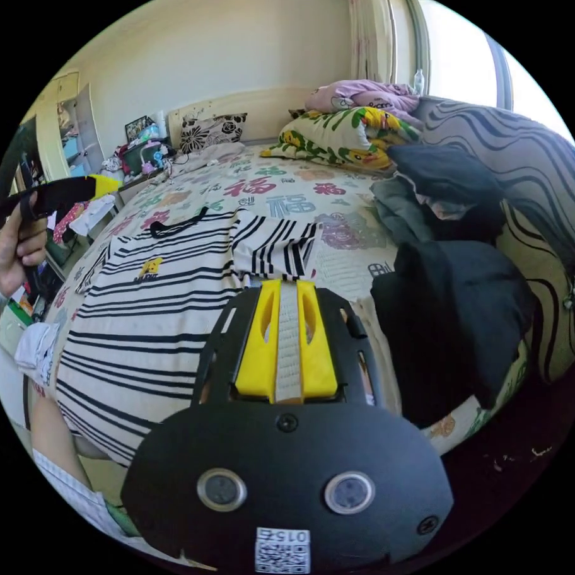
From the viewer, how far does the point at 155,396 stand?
0.600 feet

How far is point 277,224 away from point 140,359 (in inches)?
15.53

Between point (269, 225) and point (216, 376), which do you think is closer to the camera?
point (216, 376)

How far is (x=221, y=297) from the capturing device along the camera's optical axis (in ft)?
0.92

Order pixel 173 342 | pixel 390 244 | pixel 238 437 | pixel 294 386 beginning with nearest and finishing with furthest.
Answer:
pixel 238 437 < pixel 294 386 < pixel 173 342 < pixel 390 244

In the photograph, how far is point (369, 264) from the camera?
0.32 m

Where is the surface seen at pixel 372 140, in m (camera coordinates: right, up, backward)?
(0.379, 0.659, -0.579)

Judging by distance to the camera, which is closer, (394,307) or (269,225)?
(394,307)

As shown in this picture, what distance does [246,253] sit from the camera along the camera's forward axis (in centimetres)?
34.5

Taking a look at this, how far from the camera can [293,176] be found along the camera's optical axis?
0.65 meters

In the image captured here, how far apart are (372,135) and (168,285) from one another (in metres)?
0.95

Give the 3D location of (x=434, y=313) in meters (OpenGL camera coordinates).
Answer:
(0.123, -0.022, -0.116)

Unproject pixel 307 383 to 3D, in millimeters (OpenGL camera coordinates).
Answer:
(7, -36, -60)

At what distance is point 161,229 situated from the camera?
1.464 ft

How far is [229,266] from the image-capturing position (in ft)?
1.05

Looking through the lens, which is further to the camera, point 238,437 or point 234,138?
point 234,138

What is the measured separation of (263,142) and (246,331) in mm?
1832

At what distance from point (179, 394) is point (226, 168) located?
105.3 centimetres

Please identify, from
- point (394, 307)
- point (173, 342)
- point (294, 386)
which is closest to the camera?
point (394, 307)

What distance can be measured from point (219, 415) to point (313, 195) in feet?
1.94

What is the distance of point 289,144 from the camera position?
0.88m

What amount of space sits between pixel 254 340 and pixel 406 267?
0.509 feet

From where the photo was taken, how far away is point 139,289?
11.97 inches
